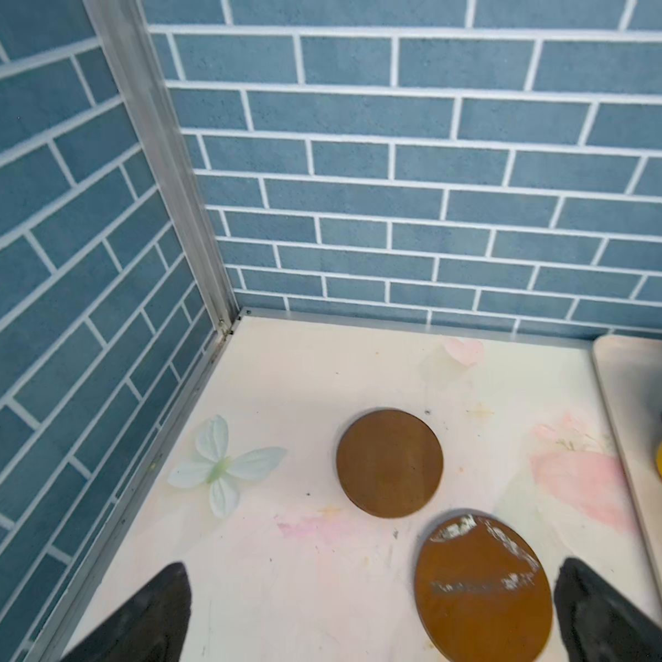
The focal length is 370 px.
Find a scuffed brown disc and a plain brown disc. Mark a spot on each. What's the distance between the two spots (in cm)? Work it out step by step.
Scuffed brown disc: pixel (481, 589), depth ≈ 30.7 cm
Plain brown disc: pixel (390, 456), depth ≈ 38.4 cm
Gap in the image plane ≈ 11.0 cm
Depth gap = 38.4 − 30.7 = 7.7 cm
Distance = √(gap in the image plane² + depth gap²) = √(11.0² + 7.7²) = 13.4 cm
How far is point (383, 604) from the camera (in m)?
0.311
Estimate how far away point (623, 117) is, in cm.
34.8
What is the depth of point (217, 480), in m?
0.383
